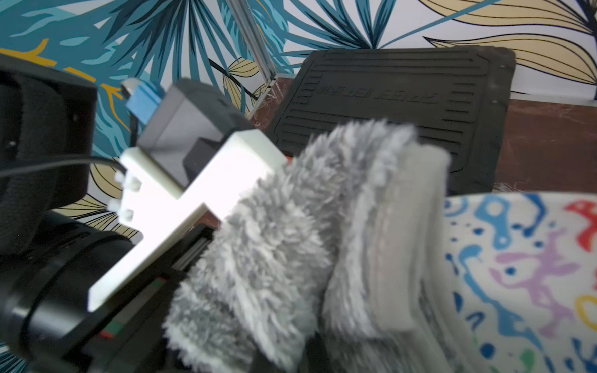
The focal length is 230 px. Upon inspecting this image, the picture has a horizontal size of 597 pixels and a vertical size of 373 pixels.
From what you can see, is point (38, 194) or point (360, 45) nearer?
point (38, 194)

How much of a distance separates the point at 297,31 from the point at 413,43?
259 mm

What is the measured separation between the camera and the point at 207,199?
0.077 meters

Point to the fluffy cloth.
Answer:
(268, 260)

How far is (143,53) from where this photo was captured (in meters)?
0.419

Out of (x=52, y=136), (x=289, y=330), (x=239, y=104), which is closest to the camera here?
(x=289, y=330)

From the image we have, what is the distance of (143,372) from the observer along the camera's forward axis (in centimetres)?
7.5

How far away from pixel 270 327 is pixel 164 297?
5.9cm

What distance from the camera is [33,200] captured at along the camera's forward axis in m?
0.094

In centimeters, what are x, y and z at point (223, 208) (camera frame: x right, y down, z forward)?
(-2.6, 0.7, 7.8)

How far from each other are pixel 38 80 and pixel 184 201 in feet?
0.265

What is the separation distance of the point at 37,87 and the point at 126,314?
93 mm

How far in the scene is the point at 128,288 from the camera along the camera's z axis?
0.305ft

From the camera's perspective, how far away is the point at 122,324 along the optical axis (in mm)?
79

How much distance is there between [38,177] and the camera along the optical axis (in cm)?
9.3

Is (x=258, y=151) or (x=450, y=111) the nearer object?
(x=258, y=151)

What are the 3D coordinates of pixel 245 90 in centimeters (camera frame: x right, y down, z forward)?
(-15.7, -26.3, 65.3)

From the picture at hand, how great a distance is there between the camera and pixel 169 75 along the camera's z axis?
0.467 metres
